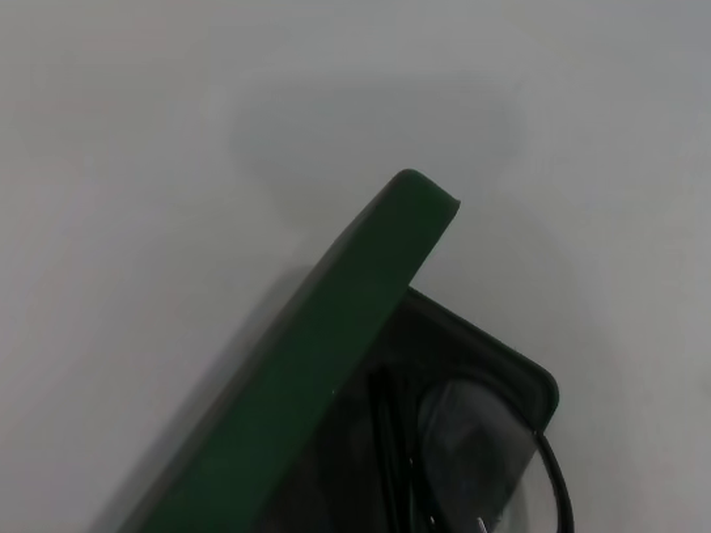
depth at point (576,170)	28.3 cm.
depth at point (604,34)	31.1 cm.
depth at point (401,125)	28.4 cm.
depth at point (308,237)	26.2 cm.
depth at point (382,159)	27.8 cm.
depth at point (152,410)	23.4 cm.
